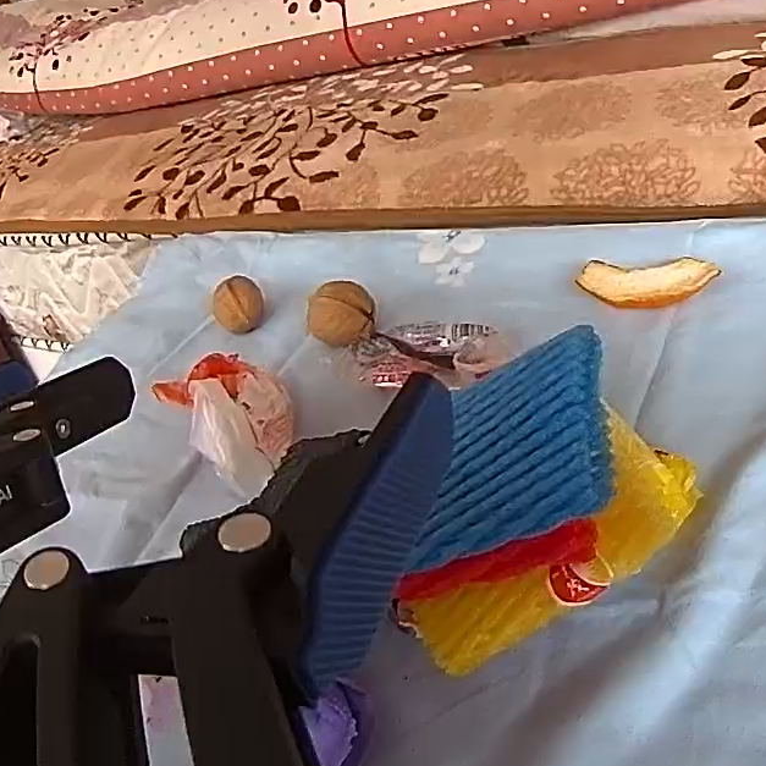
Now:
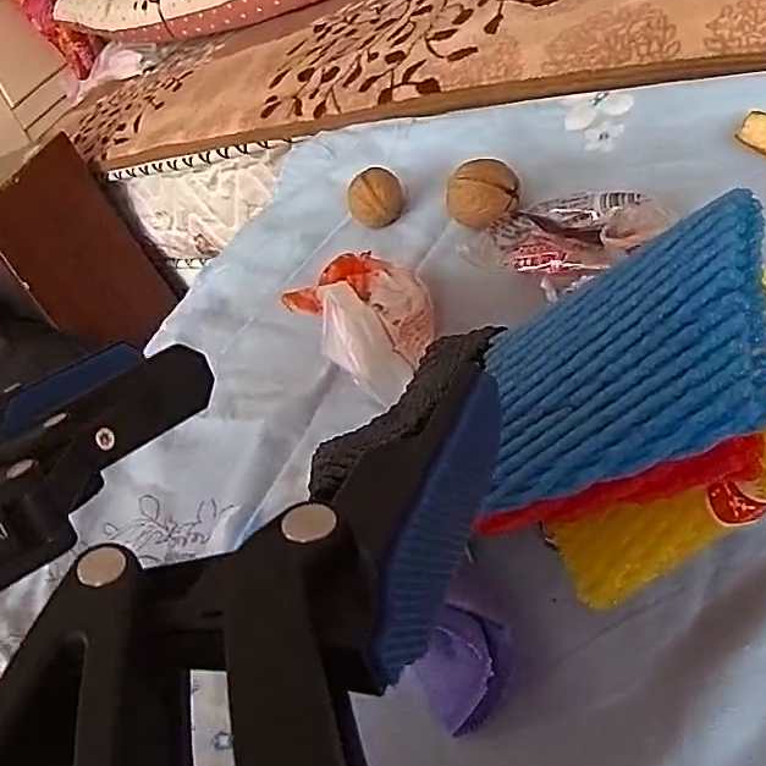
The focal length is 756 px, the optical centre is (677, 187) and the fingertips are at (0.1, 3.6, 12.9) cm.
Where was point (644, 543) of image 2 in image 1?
[493, 617]
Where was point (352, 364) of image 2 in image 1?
[218, 456]
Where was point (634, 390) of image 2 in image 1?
[491, 481]
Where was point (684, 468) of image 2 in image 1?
[531, 548]
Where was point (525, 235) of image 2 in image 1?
[383, 354]
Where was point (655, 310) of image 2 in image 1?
[510, 419]
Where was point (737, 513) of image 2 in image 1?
[573, 594]
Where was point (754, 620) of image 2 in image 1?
[588, 696]
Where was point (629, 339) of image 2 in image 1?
[487, 441]
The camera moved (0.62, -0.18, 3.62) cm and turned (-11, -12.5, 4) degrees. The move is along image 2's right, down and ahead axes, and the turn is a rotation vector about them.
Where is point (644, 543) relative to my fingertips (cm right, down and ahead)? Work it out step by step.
Match in image 1: (493, 617)
Lens distortion: too large to triangulate
Depth ≈ 16.0 cm
Right of the camera ≈ -0.8 cm
Down from the camera ≈ 8.2 cm
Offset = (right, down, depth) - fingertips = (-0.8, 8.2, 16.0) - (0.1, 3.6, 12.9) = (-0.9, 4.6, 3.1) cm
Would the fingertips close on that exact spot? no
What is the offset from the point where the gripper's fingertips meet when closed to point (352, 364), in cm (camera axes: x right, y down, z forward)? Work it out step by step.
Match in image 1: (218, 456)
Lens distortion: too large to triangulate
Depth ≈ 27.5 cm
Right of the camera ≈ -12.9 cm
Down from the camera ≈ 7.0 cm
Offset = (right, down, depth) - fingertips = (-12.9, 7.0, 27.5) - (0.1, 3.6, 12.9) = (-13.0, 3.4, 14.6) cm
Would the fingertips close on that exact spot? no
